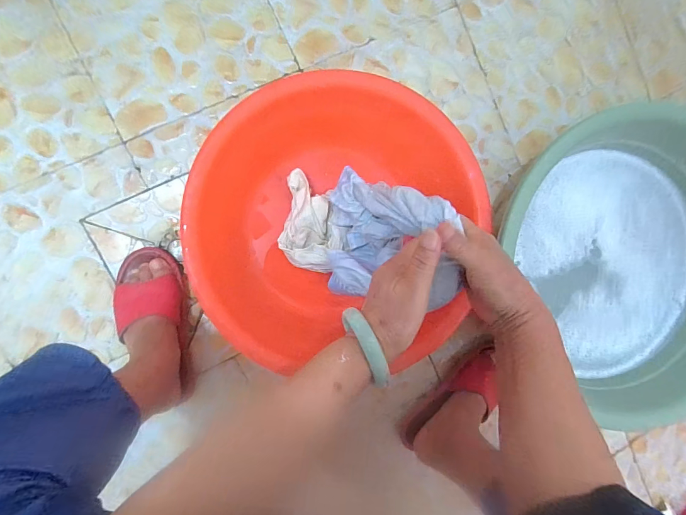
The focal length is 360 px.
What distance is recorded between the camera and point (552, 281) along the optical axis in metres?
0.575

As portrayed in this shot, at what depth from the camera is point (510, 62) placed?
0.639 metres

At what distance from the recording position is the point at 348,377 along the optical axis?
291mm

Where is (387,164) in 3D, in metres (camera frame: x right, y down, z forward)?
(0.070, -0.144, 0.557)

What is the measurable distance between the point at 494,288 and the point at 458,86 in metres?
0.443

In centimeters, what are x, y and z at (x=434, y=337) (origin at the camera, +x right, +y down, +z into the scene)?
(12.5, 11.0, 49.2)

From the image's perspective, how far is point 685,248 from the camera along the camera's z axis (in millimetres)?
618

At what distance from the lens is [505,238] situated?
474mm

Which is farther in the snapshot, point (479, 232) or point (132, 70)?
point (132, 70)

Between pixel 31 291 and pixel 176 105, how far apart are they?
1.180ft

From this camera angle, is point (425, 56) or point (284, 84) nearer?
point (284, 84)

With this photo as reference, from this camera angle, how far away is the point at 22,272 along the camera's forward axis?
0.541 meters

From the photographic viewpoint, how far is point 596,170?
0.570 metres

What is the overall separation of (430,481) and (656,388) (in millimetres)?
417

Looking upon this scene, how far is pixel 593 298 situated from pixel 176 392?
2.212ft

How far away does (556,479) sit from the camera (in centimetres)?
27.6

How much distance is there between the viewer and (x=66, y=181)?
21.46 inches

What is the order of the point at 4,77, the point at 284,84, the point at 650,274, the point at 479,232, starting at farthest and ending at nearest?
the point at 650,274, the point at 4,77, the point at 284,84, the point at 479,232

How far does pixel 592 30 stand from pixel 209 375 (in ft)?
3.011

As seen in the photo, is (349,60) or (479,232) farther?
(349,60)

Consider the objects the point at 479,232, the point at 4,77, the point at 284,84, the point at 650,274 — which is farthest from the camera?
the point at 650,274

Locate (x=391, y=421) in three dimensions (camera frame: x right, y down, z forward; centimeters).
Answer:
(8.5, 29.0, 63.7)

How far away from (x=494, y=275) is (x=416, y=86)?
1.400 feet
